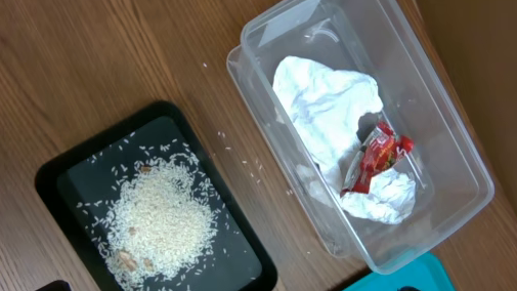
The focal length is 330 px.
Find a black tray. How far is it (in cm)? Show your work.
Location: (75, 179)
Edge pixels: (91, 273), (226, 185)
Size in pixels = sqrt((226 - 91)^2 + (273 - 185)^2) = 161 px
Physical size ≈ 20.0 cm
Depth = focal length * physical size / size in pixels = 330 * 20.0 / 161 = 41.0 cm
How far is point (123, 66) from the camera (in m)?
0.423
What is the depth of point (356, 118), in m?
0.450
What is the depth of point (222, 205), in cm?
43.9
